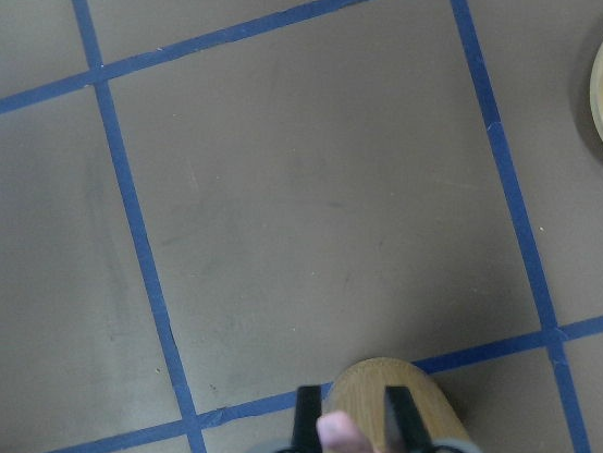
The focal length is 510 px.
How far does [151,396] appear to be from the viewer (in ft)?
1.10

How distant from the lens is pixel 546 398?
309 millimetres

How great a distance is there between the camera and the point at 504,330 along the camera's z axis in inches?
12.30

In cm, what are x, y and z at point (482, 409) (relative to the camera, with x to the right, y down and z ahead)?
(11.4, 11.5, 31.3)

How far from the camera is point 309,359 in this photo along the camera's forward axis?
325 mm

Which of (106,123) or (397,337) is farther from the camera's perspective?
(106,123)

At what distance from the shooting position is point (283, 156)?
0.33m

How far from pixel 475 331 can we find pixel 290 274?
12.2 centimetres

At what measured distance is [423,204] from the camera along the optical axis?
0.32 meters

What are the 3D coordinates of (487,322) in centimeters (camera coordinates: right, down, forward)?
(11.6, 6.0, 31.3)

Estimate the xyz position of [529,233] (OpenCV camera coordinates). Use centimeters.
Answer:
(14.2, 0.4, 31.1)

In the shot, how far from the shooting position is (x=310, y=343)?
1.066ft

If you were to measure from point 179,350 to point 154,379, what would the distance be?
0.086 ft

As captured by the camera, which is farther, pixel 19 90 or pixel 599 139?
pixel 19 90

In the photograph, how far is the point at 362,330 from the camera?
321 millimetres

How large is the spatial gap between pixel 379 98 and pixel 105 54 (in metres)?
0.18

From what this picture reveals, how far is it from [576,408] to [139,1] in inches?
15.04

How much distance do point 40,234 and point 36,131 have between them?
6.9cm

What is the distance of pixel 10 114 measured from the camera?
0.35 metres

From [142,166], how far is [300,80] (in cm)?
11.8

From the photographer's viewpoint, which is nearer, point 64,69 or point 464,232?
point 464,232
